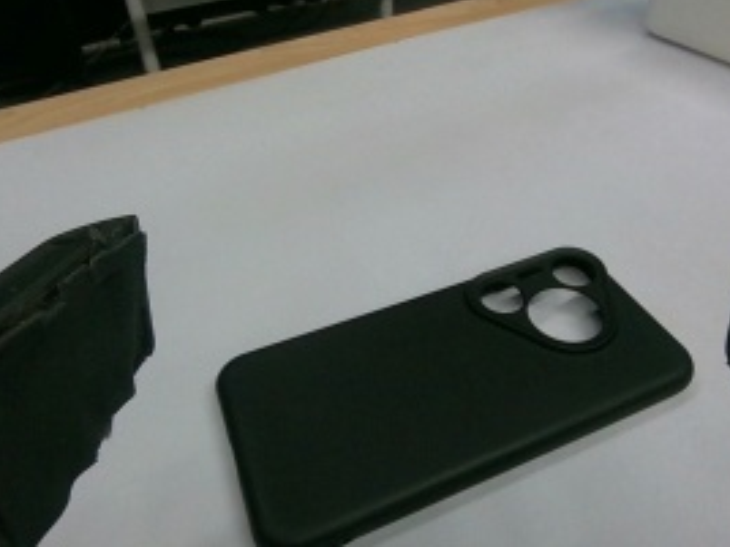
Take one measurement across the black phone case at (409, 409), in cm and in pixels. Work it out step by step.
Real size ~ 16.2 cm
Endpoints: (237, 467), (661, 325)
Size in the image = sqrt((661 - 237)**2 + (467 - 325)**2) = 447 px
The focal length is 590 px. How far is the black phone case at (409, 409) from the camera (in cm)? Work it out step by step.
Distance from the camera = focal length * real size / size in the image = 590 * 16.2 / 447 = 21.4 cm
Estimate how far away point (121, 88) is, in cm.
46.1
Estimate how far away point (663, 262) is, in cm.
27.0
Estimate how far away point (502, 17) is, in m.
0.51
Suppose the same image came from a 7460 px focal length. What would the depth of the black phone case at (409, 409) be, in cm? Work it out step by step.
Distance from the camera = focal length * real size / size in the image = 7460 * 16.2 / 447 = 270.4 cm
